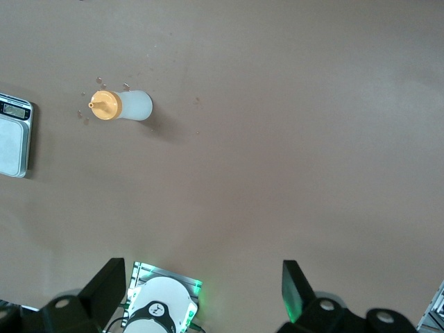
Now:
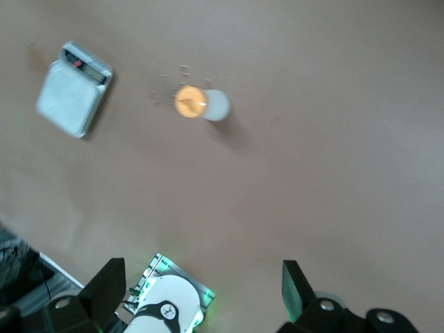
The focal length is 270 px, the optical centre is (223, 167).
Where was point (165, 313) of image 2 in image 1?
[154, 312]
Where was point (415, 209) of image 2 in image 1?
[344, 140]
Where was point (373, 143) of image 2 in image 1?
[288, 94]
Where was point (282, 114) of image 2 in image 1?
[201, 93]
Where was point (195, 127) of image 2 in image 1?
[128, 131]
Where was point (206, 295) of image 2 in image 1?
[195, 286]
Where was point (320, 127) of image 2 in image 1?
[238, 94]
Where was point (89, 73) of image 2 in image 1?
[8, 113]
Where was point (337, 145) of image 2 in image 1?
[258, 105]
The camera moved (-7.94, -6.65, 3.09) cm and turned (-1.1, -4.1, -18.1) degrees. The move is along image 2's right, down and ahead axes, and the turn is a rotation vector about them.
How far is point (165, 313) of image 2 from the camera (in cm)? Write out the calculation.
Match in image 1: (154, 312)
Lens distortion: small
Corrected for the turn = (154, 312) rotated by (1.1, 4.1, 18.1) degrees = (135, 278)
Parallax in y = 278 - 313 = -35 px
Pixels from centre = 278 - 167 = 111 px
Depth = (focal length * move down - pixels from centre * move ahead) / parallax = (270 * (-6.65) - 111 * 3.09) / (-35) = (-1795.5 - 342.99) / (-35) = -2138.49 / (-35) = 61.1 cm
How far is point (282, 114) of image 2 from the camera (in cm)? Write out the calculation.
Match in image 1: (201, 93)
Lens distortion: small
Corrected for the turn = (201, 93) rotated by (1.1, 4.1, 18.1) degrees = (245, 87)
Parallax in x = 245 - 282 = -37 px
Pixels from centre = 245 - 223 = 22 px
Depth = (focal length * move right - pixels from centre * move ahead) / parallax = (270 * (-7.94) - 22 * 3.09) / (-37) = (-2143.8 - 67.98) / (-37) = -2211.78 / (-37) = 59.8 cm
